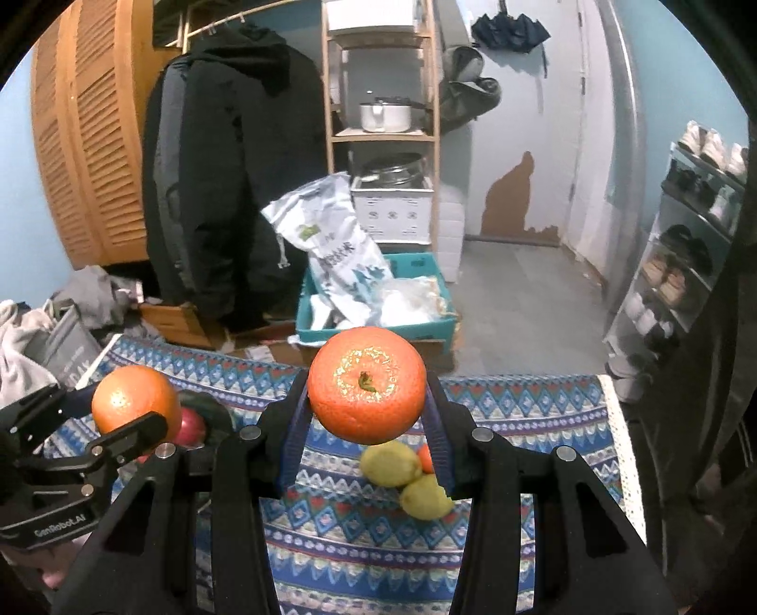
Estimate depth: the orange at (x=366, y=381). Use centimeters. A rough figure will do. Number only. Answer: 9
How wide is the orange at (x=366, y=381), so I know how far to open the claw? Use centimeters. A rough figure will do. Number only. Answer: 4
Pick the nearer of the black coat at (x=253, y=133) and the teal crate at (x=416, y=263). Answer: black coat
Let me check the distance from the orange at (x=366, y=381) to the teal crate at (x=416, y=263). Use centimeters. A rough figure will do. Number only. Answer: 74
